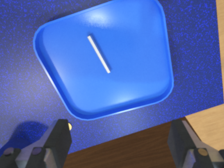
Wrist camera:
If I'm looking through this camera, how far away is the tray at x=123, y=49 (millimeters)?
232
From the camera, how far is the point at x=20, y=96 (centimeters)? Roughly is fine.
28
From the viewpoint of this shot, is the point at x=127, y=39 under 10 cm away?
nope
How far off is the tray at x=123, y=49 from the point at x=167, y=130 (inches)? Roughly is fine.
24
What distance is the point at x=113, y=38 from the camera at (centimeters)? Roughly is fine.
22
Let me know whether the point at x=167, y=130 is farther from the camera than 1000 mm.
nope
